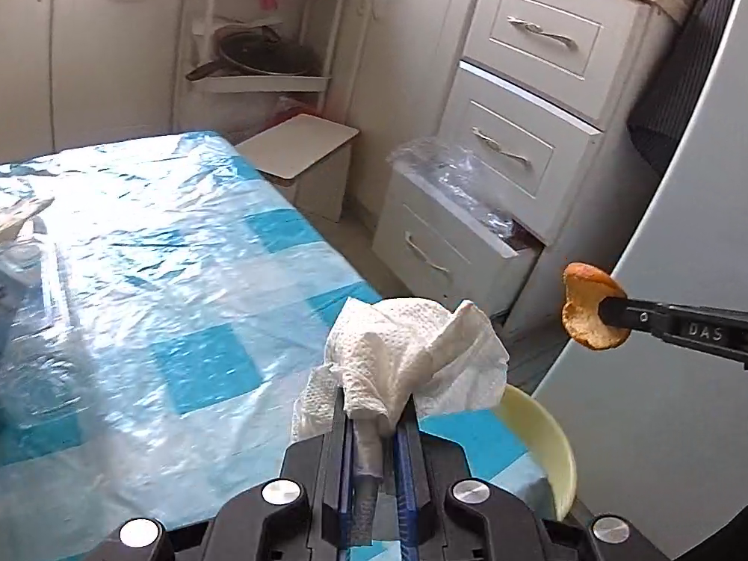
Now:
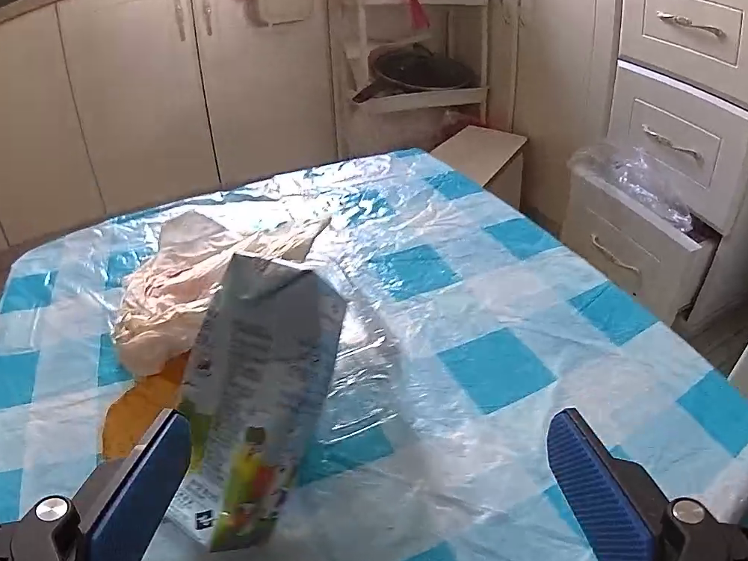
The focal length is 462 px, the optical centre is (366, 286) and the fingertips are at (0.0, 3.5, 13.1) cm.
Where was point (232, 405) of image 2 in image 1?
out of view
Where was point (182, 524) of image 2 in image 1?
out of view
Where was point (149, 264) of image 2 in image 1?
out of view
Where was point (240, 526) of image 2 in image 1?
out of view
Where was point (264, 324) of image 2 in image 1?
out of view
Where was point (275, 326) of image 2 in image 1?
out of view
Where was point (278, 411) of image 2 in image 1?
out of view
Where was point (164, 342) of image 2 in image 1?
out of view
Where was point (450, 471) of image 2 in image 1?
[130, 470]
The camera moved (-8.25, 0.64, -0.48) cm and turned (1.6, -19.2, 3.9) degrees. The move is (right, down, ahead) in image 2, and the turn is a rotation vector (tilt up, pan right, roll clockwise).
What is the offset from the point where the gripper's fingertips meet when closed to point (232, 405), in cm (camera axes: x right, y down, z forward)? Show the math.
Same point in image 1: out of view, so can't triangulate
Estimated depth ≈ 18.4 cm
Right of the camera ≈ -5.7 cm
Down from the camera ≈ 5.0 cm
Offset = (right, down, depth) - fingertips = (-5.7, 5.0, 18.4) - (0.0, 3.5, 13.1) = (-5.7, 1.5, 5.3) cm
If I closed now, would that point be between the fingertips? no
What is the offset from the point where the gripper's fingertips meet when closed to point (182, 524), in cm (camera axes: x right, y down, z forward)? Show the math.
Same point in image 1: out of view, so can't triangulate
Estimated depth ≈ 17.0 cm
Right of the camera ≈ -8.0 cm
Down from the camera ≈ 10.4 cm
Offset = (right, down, depth) - fingertips = (-8.0, 10.4, 17.0) - (0.0, 3.5, 13.1) = (-8.0, 6.9, 3.9) cm
If I closed now, would that point be between the fingertips? no
